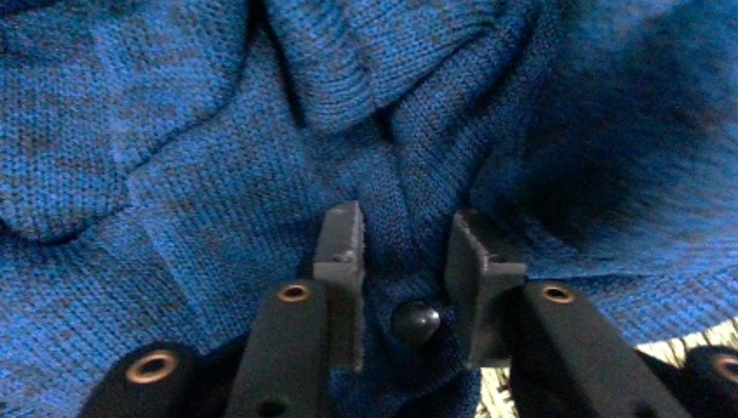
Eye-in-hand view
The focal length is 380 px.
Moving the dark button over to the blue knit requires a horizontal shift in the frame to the left.
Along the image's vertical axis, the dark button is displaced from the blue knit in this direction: down.
